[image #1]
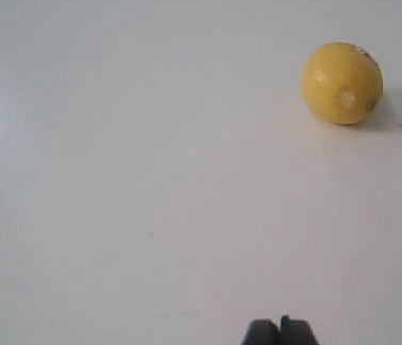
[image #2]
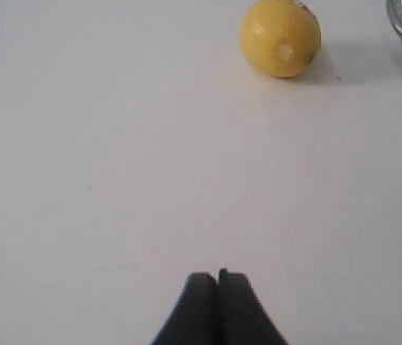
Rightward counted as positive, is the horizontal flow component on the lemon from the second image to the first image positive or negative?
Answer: positive
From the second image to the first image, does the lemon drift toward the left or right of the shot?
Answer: right
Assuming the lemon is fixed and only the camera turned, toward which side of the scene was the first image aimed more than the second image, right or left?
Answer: left
